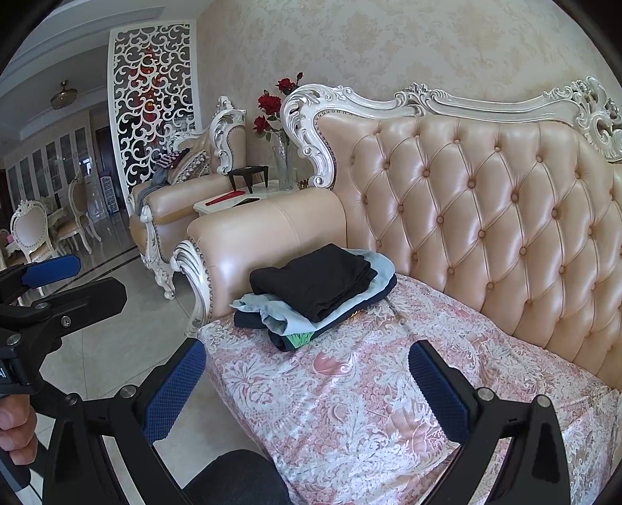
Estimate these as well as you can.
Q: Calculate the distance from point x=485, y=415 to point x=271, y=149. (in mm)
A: Around 1413 millimetres, point to point.
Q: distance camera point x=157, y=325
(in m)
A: 1.118 metres, roughly.
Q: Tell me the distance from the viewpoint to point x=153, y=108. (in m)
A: I'd say 1.544 metres.
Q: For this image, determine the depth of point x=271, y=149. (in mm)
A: Depth: 1280 millimetres.
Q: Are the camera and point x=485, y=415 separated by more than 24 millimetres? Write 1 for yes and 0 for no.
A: 1
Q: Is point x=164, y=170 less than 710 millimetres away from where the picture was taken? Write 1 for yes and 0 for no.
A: 0
